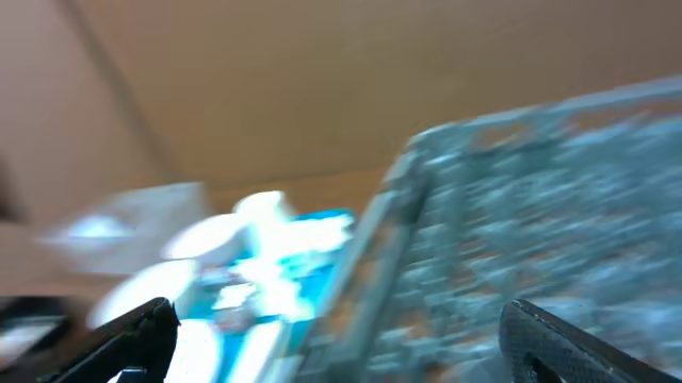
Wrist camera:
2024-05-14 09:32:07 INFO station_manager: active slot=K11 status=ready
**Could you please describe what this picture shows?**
A blurry close view shows a grey-green rack or basket with an open lattice on the right, several white items on a bright blue surface and a clear plastic-looking object on the left, a plain brown background behind, and dark gripper fingers at the bottom edge.

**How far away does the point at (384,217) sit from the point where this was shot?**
The depth is 32.9 cm.

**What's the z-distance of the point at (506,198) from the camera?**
Looks like 38.6 cm.

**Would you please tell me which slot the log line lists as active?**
The active slot is K11.

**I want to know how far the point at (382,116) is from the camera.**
Estimated at 63.7 cm.

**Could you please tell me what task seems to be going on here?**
The gripper seems to be working near a rack and some white items, perhaps to move or sort them, though the exact task isn't clear.

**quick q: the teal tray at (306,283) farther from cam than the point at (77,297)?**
No

